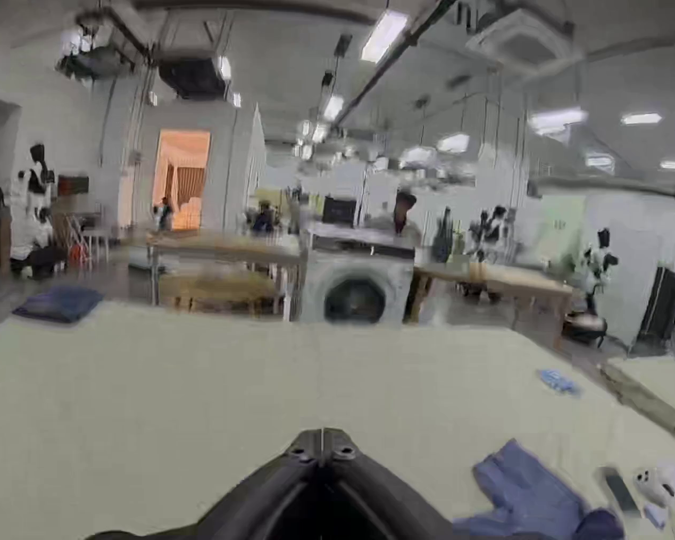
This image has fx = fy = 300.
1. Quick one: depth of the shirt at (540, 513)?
Approximately 32.4 centimetres.
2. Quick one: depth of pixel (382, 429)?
Approximately 53.5 centimetres.
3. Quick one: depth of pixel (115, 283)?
Approximately 271.3 centimetres.
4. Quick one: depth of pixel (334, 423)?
Approximately 53.5 centimetres.
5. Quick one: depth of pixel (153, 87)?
Approximately 488.3 centimetres.
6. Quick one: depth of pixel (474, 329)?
Approximately 122.8 centimetres.
